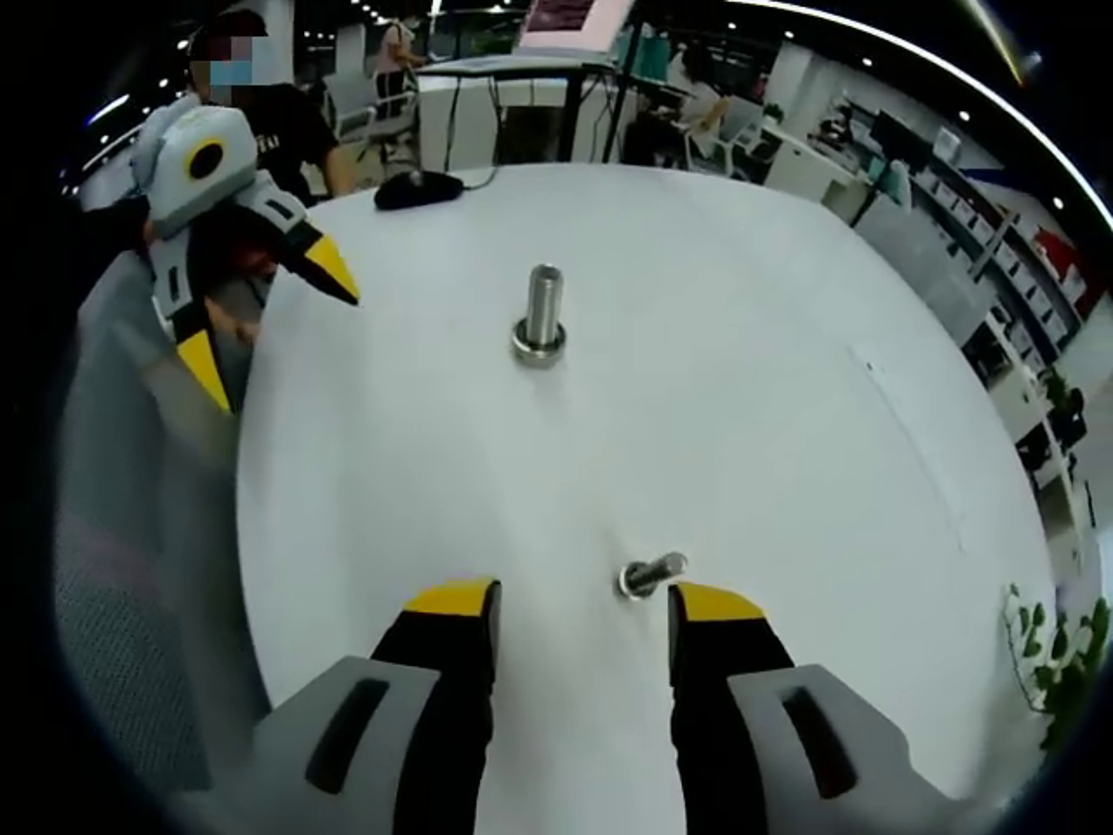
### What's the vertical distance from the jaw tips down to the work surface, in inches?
2.1 inches

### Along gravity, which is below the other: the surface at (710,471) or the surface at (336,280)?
the surface at (710,471)

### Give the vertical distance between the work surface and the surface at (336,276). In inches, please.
2.9 inches

